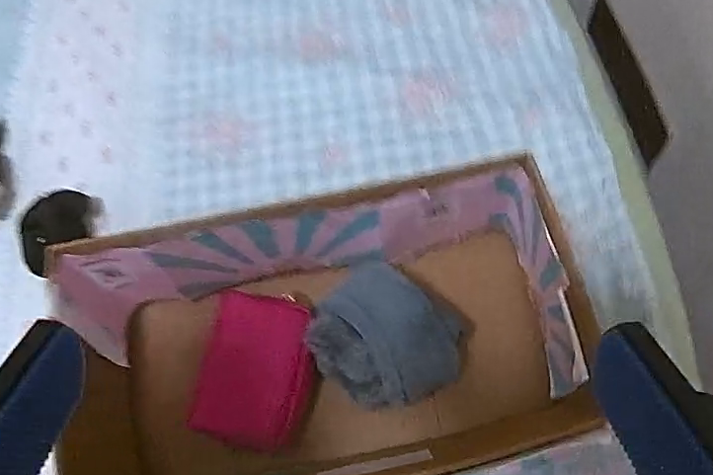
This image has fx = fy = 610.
Using clock directions with 12 straight ahead, is the open cardboard box at x=569, y=425 nearer 3 o'clock or 9 o'clock for someone in front of the camera facing it? Answer in JSON.
Answer:
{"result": "9 o'clock"}
If air were blown at the open cardboard box at x=569, y=425 from the outside inward toward the photo's middle, which way would the open cardboard box at x=569, y=425 be pushed, right or left? Answer in JSON.
Answer:
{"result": "left"}
